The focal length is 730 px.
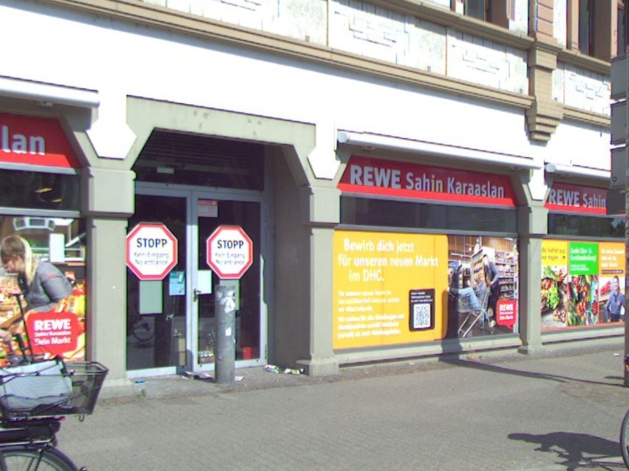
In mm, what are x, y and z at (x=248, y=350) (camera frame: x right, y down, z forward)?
(-936, 1595, 10387)

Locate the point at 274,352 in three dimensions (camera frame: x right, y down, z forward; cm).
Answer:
(-56, 161, 1032)

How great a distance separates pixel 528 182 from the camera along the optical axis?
12.4 meters

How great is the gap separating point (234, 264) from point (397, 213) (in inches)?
247

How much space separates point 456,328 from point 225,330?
12.1 ft

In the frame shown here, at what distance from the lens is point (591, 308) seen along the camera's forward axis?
45.3 ft

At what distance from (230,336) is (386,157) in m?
3.64

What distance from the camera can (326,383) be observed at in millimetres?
8997

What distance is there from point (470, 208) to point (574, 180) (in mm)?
1982

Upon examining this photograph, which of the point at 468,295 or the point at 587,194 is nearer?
the point at 468,295

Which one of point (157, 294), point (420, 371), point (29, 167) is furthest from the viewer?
point (420, 371)

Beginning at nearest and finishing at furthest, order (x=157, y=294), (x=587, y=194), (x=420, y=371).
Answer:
1. (x=157, y=294)
2. (x=420, y=371)
3. (x=587, y=194)

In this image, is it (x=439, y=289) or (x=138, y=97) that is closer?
(x=138, y=97)

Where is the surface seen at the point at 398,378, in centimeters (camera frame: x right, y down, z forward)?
(111, 182, 944)

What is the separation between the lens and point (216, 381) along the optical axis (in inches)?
346

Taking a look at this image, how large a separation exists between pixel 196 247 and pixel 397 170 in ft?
10.6

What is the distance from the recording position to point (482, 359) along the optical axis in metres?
11.3

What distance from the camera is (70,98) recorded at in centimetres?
760

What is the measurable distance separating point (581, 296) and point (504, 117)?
3.95 metres

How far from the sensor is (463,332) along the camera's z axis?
38.2ft

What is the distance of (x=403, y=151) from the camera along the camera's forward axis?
10.7 m

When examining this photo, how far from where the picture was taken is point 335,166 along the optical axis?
9894 mm

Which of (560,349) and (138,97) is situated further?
(560,349)
